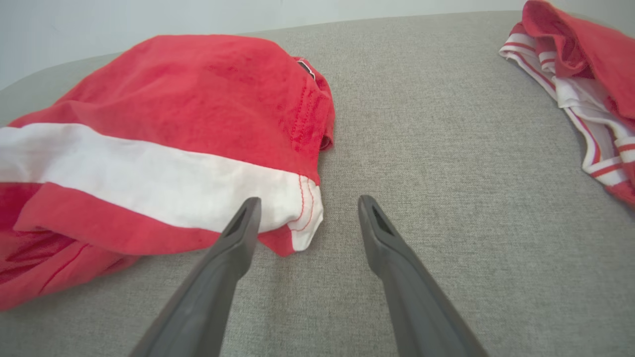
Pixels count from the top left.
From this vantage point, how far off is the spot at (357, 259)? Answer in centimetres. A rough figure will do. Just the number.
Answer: 14
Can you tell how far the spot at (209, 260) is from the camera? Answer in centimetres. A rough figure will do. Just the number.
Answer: 8
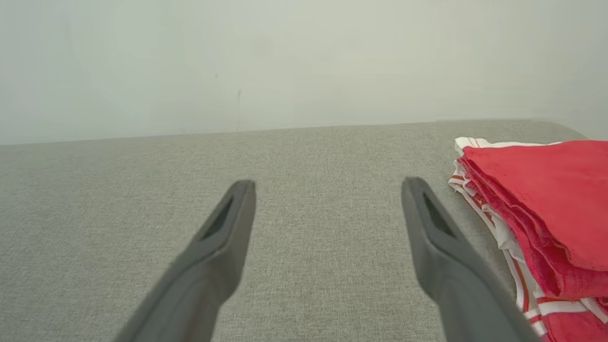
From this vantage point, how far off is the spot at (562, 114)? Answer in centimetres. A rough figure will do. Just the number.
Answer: 65
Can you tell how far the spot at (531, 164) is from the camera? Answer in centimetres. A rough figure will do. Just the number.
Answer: 26
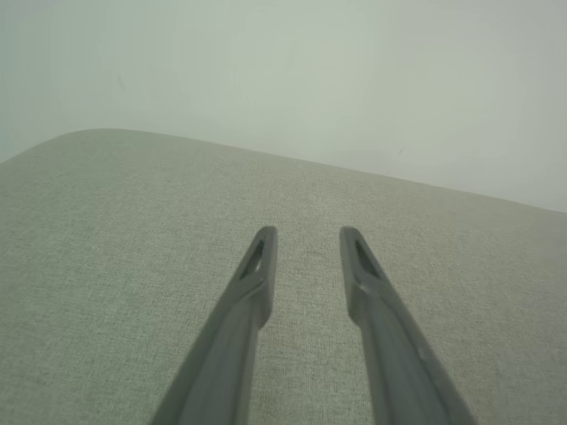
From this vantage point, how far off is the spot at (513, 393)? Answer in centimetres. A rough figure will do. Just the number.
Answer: 19
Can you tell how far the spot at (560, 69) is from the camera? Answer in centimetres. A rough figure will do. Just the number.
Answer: 55
